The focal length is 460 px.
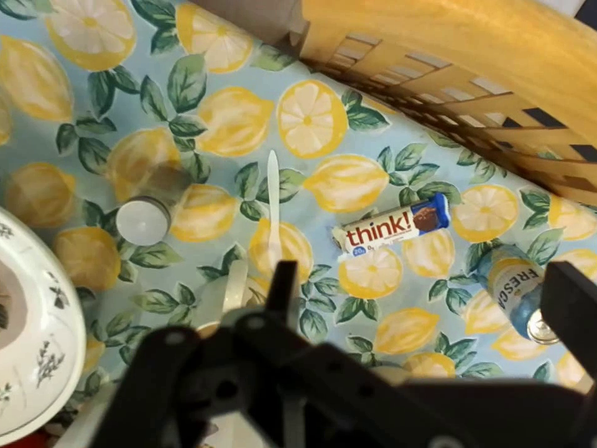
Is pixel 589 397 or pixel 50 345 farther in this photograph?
pixel 50 345

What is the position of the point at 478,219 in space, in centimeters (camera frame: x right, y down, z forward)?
(21.3, -0.5, 52.3)

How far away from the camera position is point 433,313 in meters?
0.57

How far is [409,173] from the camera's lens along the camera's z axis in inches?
19.65

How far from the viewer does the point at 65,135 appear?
18.81 inches

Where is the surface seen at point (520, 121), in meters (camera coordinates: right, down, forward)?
(0.218, -0.101, 0.431)

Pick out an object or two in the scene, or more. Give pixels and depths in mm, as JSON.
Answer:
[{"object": "counter", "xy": [366, 139], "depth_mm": 484}, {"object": "pale knife", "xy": [273, 199], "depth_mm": 503}]

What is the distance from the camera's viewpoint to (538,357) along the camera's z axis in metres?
0.60

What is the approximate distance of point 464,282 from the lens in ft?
1.81

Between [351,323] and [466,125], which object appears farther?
[351,323]

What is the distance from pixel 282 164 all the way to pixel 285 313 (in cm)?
37.5

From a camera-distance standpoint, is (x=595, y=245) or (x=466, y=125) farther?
(x=595, y=245)

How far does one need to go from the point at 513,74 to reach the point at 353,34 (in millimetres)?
122

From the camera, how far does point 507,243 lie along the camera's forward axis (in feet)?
1.76

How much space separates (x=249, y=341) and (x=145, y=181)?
0.38m

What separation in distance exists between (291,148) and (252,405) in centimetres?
39.0

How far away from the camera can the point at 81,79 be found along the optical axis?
460mm

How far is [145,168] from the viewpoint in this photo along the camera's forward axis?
1.602 feet
